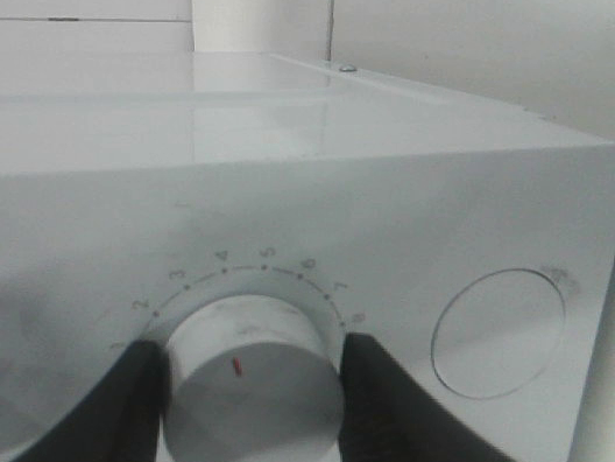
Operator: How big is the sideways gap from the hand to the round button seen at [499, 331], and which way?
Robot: 0.060 metres to the right.
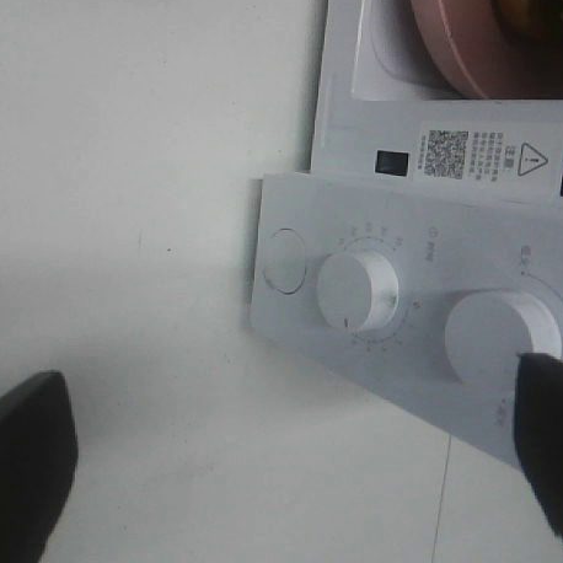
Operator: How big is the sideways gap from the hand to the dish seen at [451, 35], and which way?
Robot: 0.091 metres to the right.
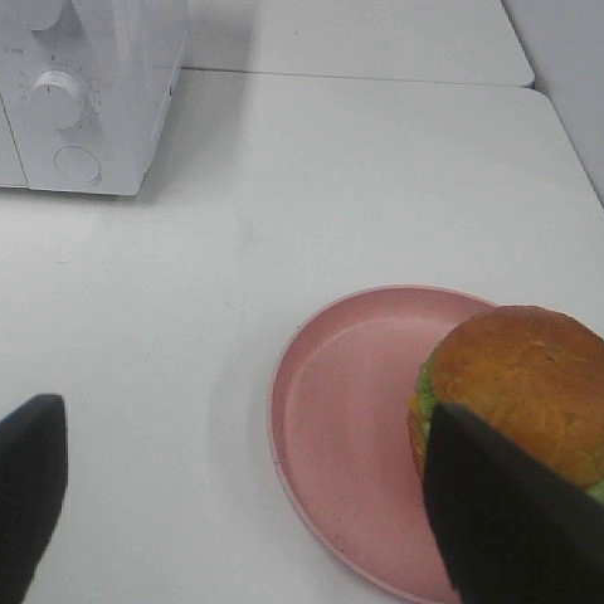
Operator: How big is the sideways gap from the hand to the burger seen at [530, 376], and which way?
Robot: 0.134 metres to the right.
